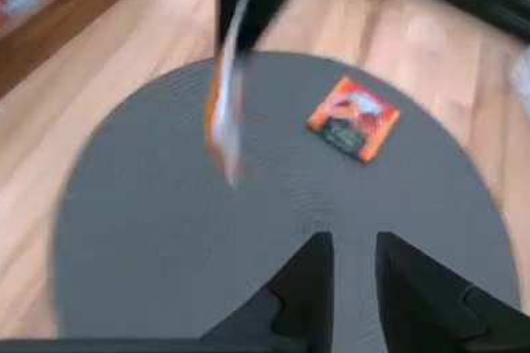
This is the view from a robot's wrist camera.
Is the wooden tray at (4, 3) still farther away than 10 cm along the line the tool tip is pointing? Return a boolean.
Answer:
True
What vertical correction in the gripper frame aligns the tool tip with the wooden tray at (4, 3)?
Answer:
Up 2.6 in.
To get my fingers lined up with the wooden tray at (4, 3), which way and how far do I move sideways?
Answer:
Left 9.5 in.
